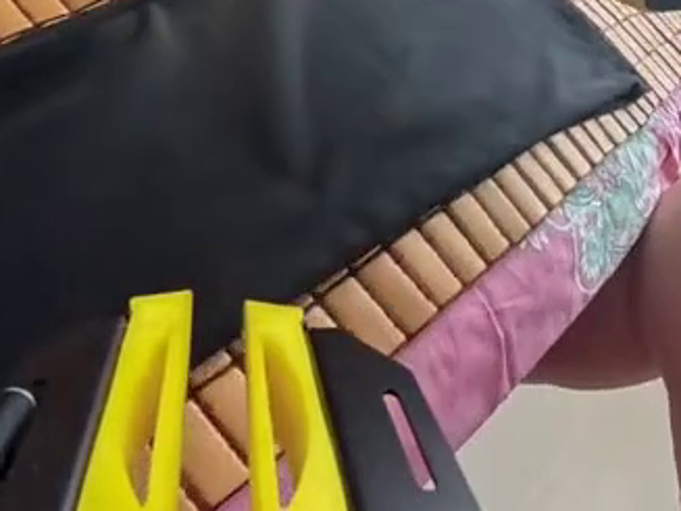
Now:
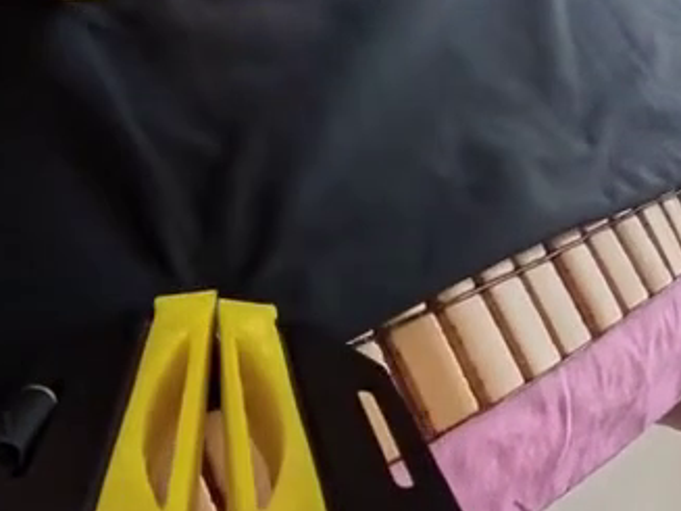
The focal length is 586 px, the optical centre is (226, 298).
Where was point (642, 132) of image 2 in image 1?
[388, 154]
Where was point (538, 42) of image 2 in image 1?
[254, 100]
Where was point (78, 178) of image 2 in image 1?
out of view
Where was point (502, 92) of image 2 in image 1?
[208, 176]
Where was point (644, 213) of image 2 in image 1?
[396, 247]
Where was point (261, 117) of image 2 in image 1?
out of view
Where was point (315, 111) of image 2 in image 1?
[1, 273]
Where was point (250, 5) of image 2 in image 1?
out of view
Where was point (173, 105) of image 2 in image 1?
out of view
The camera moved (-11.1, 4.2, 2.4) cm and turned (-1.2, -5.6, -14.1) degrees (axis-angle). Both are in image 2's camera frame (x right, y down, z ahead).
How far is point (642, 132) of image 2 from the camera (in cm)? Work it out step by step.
Match in image 1: (388, 154)
Lens distortion: too large to triangulate
Estimated depth ~ 30.9 cm
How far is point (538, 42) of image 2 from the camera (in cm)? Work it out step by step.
Match in image 1: (254, 100)
Lens distortion: too large to triangulate
Estimated depth ~ 30.6 cm
